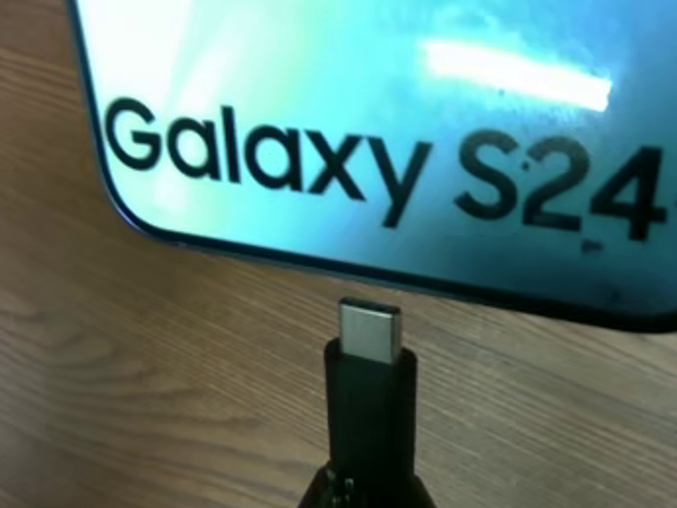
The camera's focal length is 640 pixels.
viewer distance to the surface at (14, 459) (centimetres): 44.0
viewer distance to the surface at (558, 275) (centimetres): 6.0
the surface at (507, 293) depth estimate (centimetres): 6.3
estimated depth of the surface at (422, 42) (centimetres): 5.9
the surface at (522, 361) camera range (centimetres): 32.7
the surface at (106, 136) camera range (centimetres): 7.9
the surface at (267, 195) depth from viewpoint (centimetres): 7.2
